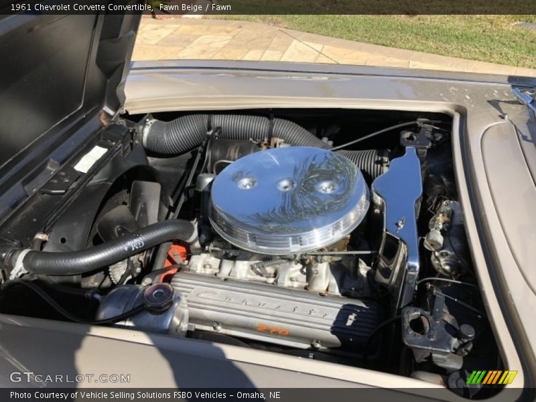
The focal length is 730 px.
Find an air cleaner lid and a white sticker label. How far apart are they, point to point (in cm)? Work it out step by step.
Air cleaner lid: at (289, 200), depth ≈ 170.2 cm
White sticker label: at (90, 159), depth ≈ 179.2 cm
Offset in the image plane ≈ 49.9 cm
Depth offset = 179.2 - 170.2 = 9.0 cm
Straight-line distance = √(offset in the image plane² + depth offset²) = √(49.9² + 9.0²) = 50.7 cm
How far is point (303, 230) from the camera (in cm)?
161.5
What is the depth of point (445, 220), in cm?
162.9
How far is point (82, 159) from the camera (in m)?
1.788
